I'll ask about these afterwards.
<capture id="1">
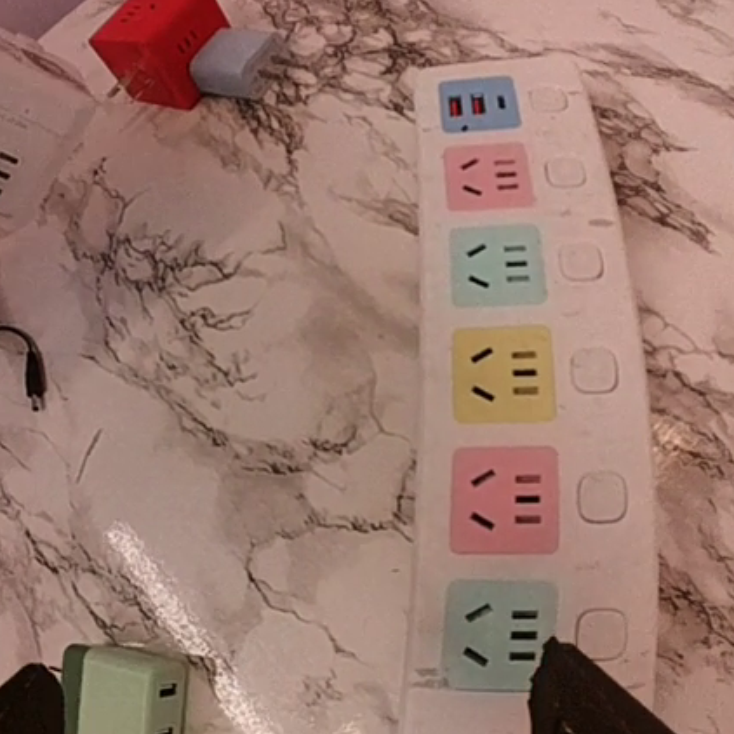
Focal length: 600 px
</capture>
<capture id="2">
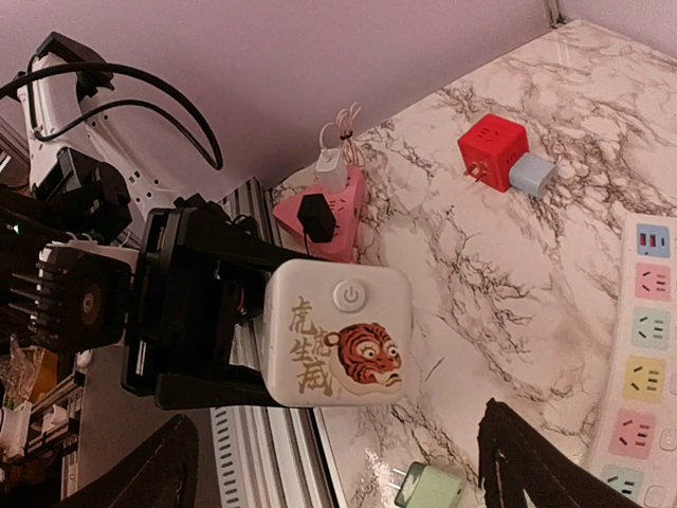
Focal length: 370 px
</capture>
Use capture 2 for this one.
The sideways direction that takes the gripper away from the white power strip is left.
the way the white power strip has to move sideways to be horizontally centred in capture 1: left.
